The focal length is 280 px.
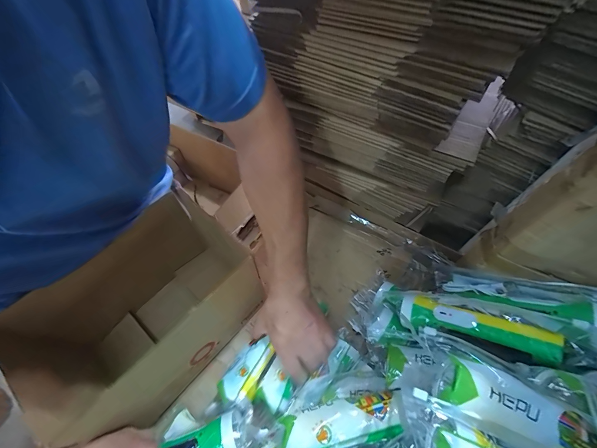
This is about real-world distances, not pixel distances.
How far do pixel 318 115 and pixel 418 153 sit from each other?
154 mm

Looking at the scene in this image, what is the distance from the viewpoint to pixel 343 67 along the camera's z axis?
1.081 feet

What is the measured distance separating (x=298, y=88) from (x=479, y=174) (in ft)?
0.96

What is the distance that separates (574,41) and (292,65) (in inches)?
11.44

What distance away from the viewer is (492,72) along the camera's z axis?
0.26 m

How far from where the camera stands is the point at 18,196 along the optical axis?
200 mm

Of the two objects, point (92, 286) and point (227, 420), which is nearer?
point (227, 420)

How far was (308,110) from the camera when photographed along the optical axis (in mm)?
423

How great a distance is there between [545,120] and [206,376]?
59.4 centimetres

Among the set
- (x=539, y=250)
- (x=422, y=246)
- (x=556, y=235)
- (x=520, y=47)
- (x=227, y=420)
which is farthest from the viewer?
(x=422, y=246)

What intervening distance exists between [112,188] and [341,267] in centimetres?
41.3

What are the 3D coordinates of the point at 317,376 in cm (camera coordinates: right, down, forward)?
(2.9, 23.0, 42.1)

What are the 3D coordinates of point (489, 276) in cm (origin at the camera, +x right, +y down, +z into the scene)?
(26.0, 7.1, 37.8)

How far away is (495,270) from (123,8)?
0.46 metres

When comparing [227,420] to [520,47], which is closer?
[520,47]

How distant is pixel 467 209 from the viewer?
0.48 meters

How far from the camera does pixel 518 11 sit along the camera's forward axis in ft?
0.75

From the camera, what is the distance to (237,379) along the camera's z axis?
411mm

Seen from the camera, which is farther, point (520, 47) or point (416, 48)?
point (416, 48)

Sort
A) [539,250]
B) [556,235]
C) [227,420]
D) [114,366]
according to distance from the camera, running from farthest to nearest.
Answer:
[114,366], [227,420], [539,250], [556,235]

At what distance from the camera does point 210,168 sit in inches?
48.63

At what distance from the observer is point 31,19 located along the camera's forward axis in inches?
6.16

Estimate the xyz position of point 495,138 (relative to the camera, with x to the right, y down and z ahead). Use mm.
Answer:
(263, -115, 373)
